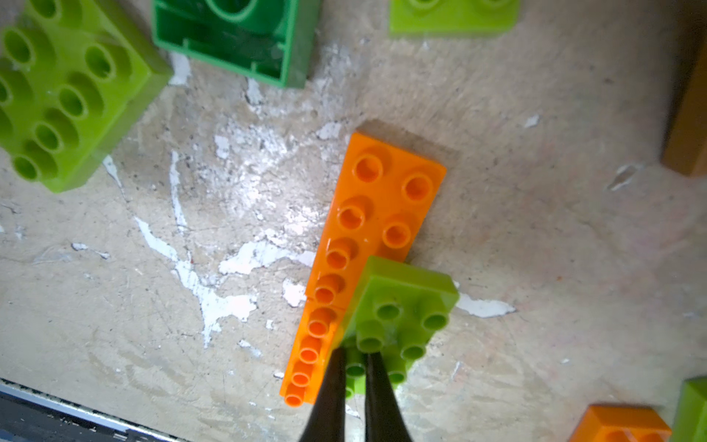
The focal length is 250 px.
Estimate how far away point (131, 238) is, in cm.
10.9
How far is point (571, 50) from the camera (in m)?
0.071
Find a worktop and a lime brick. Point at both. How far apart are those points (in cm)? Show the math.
Worktop: pixel (536, 249), depth ≈ 9.7 cm
Lime brick: pixel (405, 302), depth ≈ 8.1 cm
Offset across the image ≈ 5.6 cm
Depth offset = 9.7 - 8.1 = 1.6 cm
Total distance = √(offset across the image² + depth offset²) = √(5.6² + 1.6²) = 5.8 cm
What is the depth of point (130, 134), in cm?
9.0
